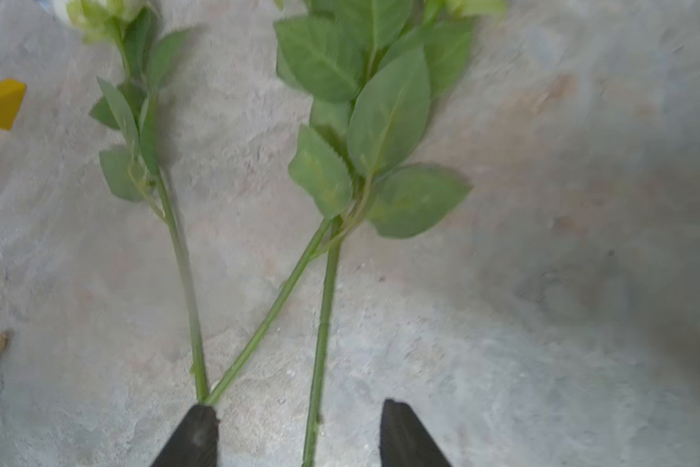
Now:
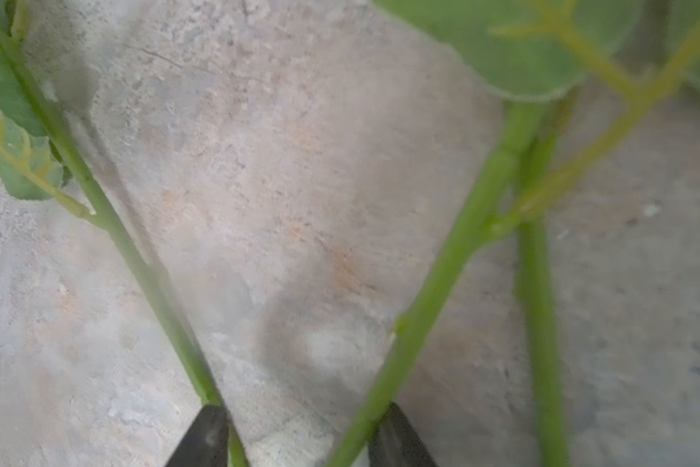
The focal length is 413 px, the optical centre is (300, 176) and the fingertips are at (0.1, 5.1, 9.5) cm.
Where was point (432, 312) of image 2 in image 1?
[295, 286]
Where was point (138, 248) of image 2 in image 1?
[180, 239]
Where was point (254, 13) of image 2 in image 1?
[261, 159]
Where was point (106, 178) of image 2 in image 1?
[172, 201]
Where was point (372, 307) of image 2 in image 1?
[275, 282]
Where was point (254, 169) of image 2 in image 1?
[244, 217]
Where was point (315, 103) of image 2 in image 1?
[274, 200]
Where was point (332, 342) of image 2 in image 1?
[256, 295]
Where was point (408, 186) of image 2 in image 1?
[298, 239]
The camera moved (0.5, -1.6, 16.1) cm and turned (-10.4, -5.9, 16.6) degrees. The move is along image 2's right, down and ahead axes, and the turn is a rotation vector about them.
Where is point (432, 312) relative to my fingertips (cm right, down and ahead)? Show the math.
Match in image 1: (295, 286)
Lens distortion: small, but non-square pixels can throw off triangulation
Estimated depth ≈ 9.0 cm
Right of the camera ≈ 2.9 cm
Down from the camera ≈ 2.7 cm
Offset = (right, down, depth) - fingertips = (2.9, 2.7, 9.0) - (0.1, 5.1, 9.5) = (2.8, -2.4, -0.5) cm
Between the fingers? no
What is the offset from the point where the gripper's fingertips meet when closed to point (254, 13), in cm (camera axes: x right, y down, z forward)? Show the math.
Match in image 1: (261, 159)
Lens distortion: small, but non-square pixels can throw off triangulation
Estimated depth ≈ 10.5 cm
Right of the camera ≈ -1.2 cm
Down from the camera ≈ -3.9 cm
Offset = (right, down, depth) - fingertips = (-1.2, -3.9, 10.5) - (0.1, 5.1, 9.5) = (-1.3, -9.0, 1.0) cm
Between the fingers? no
